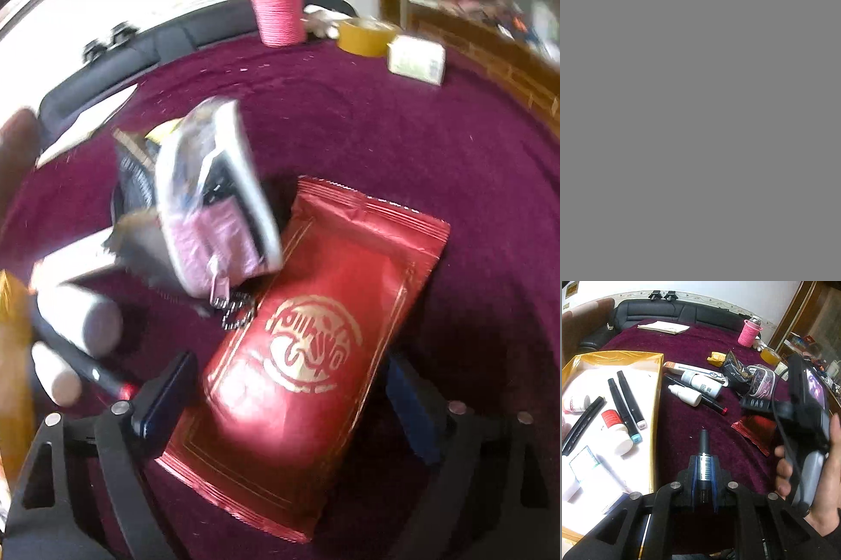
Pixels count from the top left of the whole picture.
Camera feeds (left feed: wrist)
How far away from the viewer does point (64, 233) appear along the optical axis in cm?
20.3

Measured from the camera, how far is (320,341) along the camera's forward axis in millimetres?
101

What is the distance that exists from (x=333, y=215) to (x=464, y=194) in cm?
10.5

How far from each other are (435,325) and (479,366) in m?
0.035

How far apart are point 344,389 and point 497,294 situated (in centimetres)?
10.7

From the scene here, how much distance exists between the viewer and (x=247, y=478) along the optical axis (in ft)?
0.276

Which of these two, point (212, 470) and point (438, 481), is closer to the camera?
point (438, 481)

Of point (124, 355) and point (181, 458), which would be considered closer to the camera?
point (181, 458)

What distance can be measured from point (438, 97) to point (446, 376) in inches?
11.25

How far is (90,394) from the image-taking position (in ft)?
0.419

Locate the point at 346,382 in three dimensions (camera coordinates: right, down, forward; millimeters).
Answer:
(26, 40, 96)

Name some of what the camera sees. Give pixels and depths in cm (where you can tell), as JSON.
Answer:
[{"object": "clear pouch", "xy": [218, 207]}, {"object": "red foil packet", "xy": [322, 332], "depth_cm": 10.2}]

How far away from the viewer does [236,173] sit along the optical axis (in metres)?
0.082

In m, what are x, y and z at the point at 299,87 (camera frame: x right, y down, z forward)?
(0.020, -0.214, 0.237)

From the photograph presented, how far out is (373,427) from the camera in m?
0.102

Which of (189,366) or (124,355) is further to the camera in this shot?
(124,355)

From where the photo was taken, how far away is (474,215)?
13.7cm

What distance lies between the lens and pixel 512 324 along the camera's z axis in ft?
0.341
